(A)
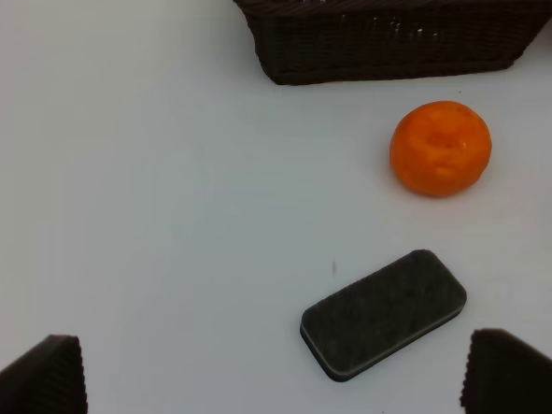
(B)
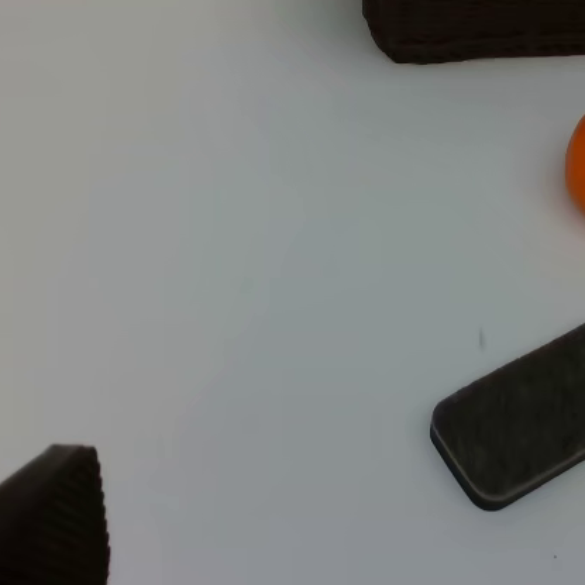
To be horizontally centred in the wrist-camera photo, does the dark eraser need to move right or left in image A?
left
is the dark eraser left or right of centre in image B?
right
